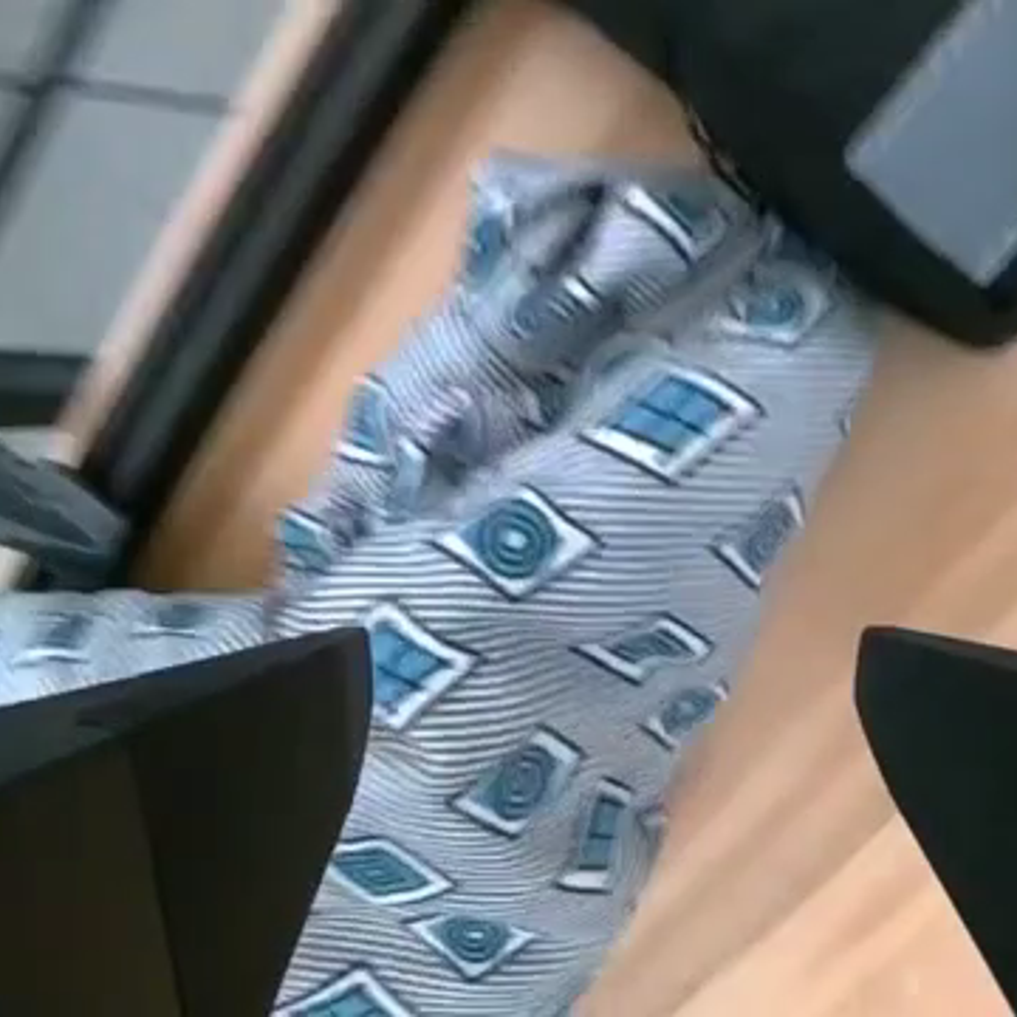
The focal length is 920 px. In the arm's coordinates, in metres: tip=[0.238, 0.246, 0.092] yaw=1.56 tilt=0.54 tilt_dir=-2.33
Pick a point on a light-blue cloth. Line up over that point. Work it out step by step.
Light-blue cloth: pixel (549, 521)
Going straight down, the gripper lands at: (698, 640)
Offset right in the image ≈ -0.015 m
Offset up in the image ≈ 0.019 m
Image right, in the arm's axes = (cos(yaw), sin(yaw)) = (cos(1.56), sin(1.56)) = (0.011, 1.000)
Image up, in the arm's axes = (-sin(yaw), cos(yaw)) = (-1.000, 0.011)
Move = offset right * image right + offset up * image up = -0.015 * (0.011, 1.000) + 0.019 * (-1.000, 0.011) = (-0.019, -0.015) m
New position = tip + move = (0.238, 0.246) + (-0.019, -0.015) = (0.219, 0.231) m
Distance to move = sqrt((-0.019)^2 + (-0.015)^2) = 0.024 m
Lined up to begin with (within 0.02 m)? 0.024 >= 0.02, so no
